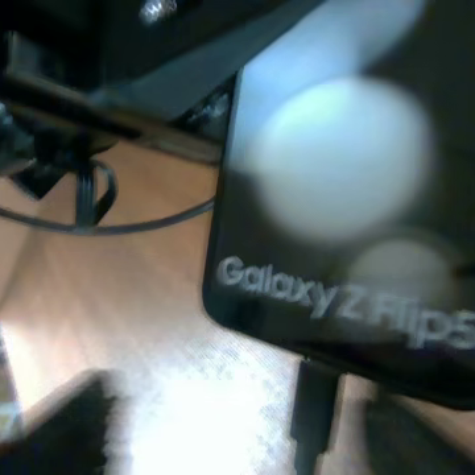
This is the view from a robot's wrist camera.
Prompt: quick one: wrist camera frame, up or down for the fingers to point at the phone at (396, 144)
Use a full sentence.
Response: For the jaws to point directly at the phone, the camera frame direction is up.

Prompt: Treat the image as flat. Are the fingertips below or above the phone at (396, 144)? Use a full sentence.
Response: In the image, the fingertips are below the phone at (396, 144).

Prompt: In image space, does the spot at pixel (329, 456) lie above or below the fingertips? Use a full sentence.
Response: In the camera image, the spot at pixel (329, 456) is below the fingertips.

